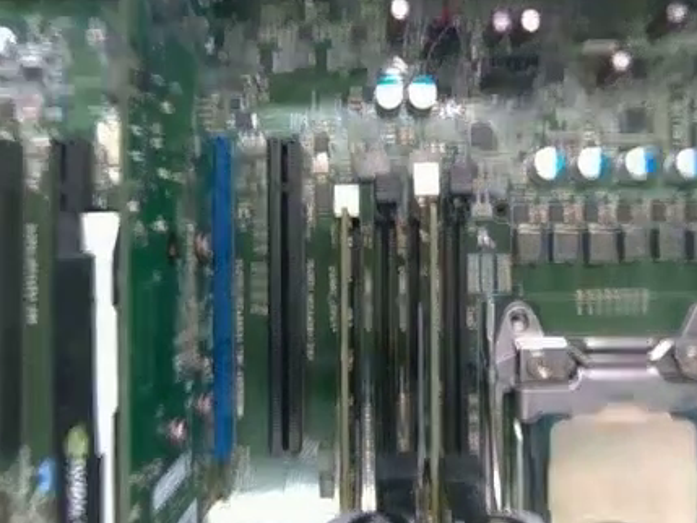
How far is the socket at pixel (631,458) from where the picture was taken, in cm? Digits only. -> 18.0
Tell me whether the point at (98,423) is closer to the camera than the point at (645,174). -> Yes
How far does the point at (93,226) lie from the point of view of this shot, in cm? Digits only. -> 12.7
